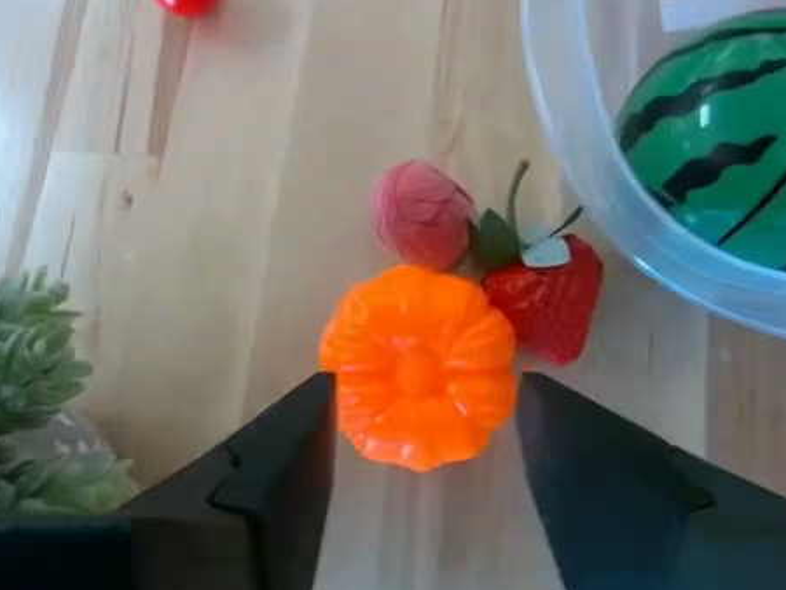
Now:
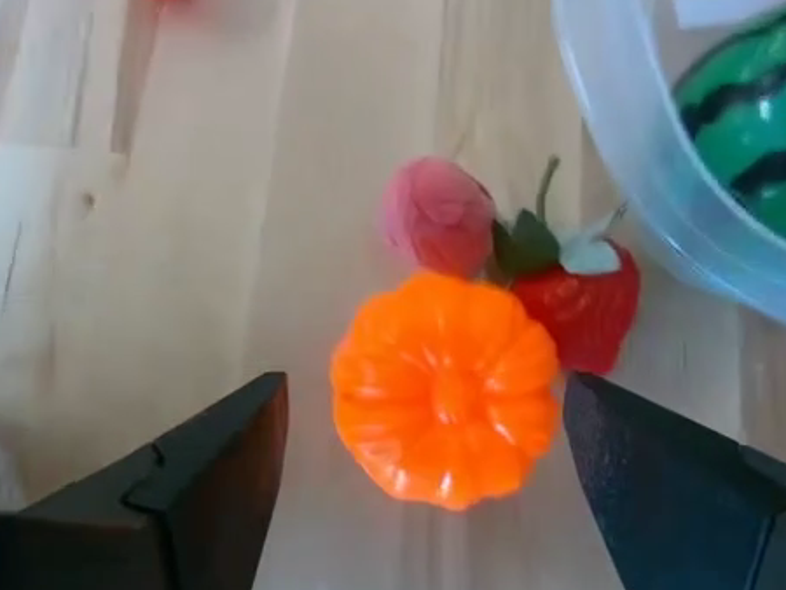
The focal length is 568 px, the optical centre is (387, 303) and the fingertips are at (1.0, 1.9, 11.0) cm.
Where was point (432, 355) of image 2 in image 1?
[396, 336]
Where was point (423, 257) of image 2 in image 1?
[403, 250]
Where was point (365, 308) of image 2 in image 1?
[348, 294]
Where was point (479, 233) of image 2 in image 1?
[453, 229]
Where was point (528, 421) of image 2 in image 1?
[478, 396]
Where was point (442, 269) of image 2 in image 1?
[419, 261]
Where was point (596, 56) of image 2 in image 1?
[553, 70]
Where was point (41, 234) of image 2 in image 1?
[88, 231]
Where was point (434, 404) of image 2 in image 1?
[397, 378]
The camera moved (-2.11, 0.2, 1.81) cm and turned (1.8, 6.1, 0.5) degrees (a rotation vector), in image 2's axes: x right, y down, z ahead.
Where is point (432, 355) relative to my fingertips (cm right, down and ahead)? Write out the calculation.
Match in image 1: (396, 336)
Lens distortion: small
Without the rotation = (396, 336) rotated by (-1.8, -6.1, -0.5) degrees = (336, 354)
Disparity in x = 336 - 432 = -96 px
Pixels from centre = 336 - 387 = -51 px
Depth = (focal length × move right - pixels from centre × move ahead) / disparity = (568 × (-2.11) - (-51) × 1.81) / (-96) = (-1198.48 - (-92.31)) / (-96) = -1106.17 / (-96) = 11.5 cm
Right of the camera = (x - centre x) × depth / focal length = (432 - 387) × 11.5 / 568 = 0.9 cm
Down from the camera = (y - centre y) × depth / focal length = (355 - 303) × 11.5 / 568 = 1.1 cm
From the fingertips = (right, down, depth) - fingertips = (0.9, 1.1, 11.5) - (1.0, 1.9, 11.0) = (-0.1, -0.8, 0.5) cm
Would closing now pinch that exact spot? maybe
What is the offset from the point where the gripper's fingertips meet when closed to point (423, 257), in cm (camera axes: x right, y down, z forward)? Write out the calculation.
Match in image 1: (403, 250)
Lens distortion: small
Without the rotation = (403, 250) rotated by (-1.8, -6.1, -0.5) degrees = (342, 268)
Disparity in x = 342 - 423 = -81 px
Pixels from centre = 342 - 387 = -45 px
Depth = (focal length × move right - pixels from centre × move ahead) / disparity = (568 × (-2.11) - (-45) × 1.81) / (-81) = (-1198.48 - (-81.45)) / (-81) = -1117.03 / (-81) = 13.8 cm
Right of the camera = (x - centre x) × depth / focal length = (423 - 387) × 13.8 / 568 = 0.9 cm
Down from the camera = (y - centre y) × depth / focal length = (257 - 303) × 13.8 / 568 = -1.1 cm
From the fingertips = (right, down, depth) - fingertips = (0.9, -1.1, 13.8) - (1.0, 1.9, 11.0) = (-0.1, -3.0, 2.8) cm
Would closing now pinch that exact spot? no
